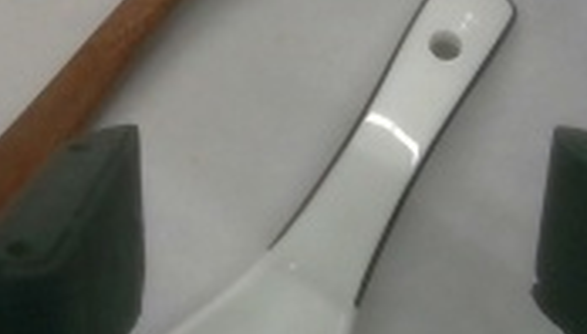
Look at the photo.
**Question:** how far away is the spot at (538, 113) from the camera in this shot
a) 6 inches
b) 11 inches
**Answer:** a) 6 inches

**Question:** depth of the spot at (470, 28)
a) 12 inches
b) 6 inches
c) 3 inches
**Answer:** b) 6 inches

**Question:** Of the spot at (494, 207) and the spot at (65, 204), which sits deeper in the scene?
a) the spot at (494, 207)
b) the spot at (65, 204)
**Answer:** a) the spot at (494, 207)

